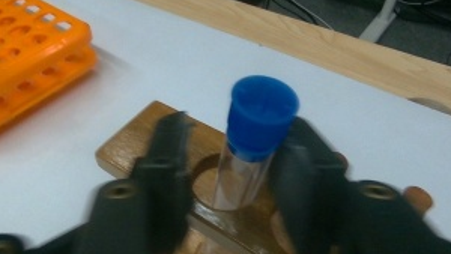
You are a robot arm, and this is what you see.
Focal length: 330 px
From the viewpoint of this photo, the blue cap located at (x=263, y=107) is 0.07 m away.
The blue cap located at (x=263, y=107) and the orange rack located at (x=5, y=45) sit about 0.24 m from each other.
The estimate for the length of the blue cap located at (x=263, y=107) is 0.02 m.
